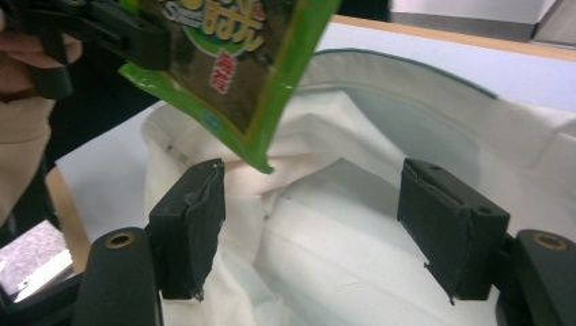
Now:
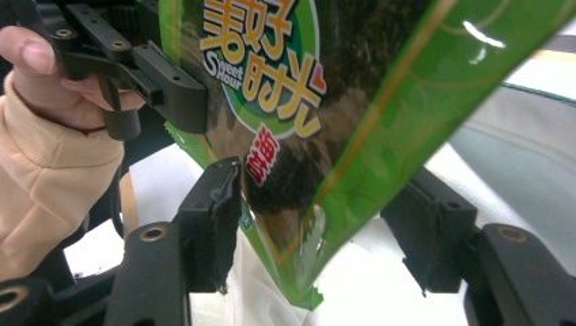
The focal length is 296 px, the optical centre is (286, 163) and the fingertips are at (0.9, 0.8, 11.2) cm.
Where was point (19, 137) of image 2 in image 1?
out of view
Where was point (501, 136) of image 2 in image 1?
[387, 95]
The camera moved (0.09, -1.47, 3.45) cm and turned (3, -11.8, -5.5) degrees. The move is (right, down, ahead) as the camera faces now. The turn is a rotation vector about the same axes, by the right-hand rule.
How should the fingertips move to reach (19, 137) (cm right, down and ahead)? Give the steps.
In image 1: out of view, so can't triangulate
Depth by eye ≈ 23.7 cm
Right of the camera ≈ -21.6 cm
Down from the camera ≈ -2.1 cm
Offset = (right, down, depth) - fingertips = (-21.6, -2.1, 23.7) - (0.9, 0.8, 11.2) = (-22.5, -2.9, 12.5) cm
Would closing now pinch that exact spot? no
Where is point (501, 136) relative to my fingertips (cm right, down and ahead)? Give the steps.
In image 1: (387, 95)
Lens distortion: small
With the camera's turn undone = (387, 95) rotated by (-3, 11.8, 5.5) degrees = (466, 119)
Disparity in x = 466 - 501 = -35 px
Pixels from centre = 466 - 286 = 180 px
Depth = (focal length · move right - pixels from centre · move ahead) / disparity = (296 · 0.09 - 180 · 3.45) / (-35) = (26.64 - 621) / (-35) = -594.36 / (-35) = 17.0 cm
Right of the camera ≈ 12.5 cm
Down from the camera ≈ -1.6 cm
Offset = (right, down, depth) - fingertips = (12.5, -1.6, 17.0) - (0.9, 0.8, 11.2) = (11.6, -2.4, 5.8) cm
Would closing now pinch that exact spot? no
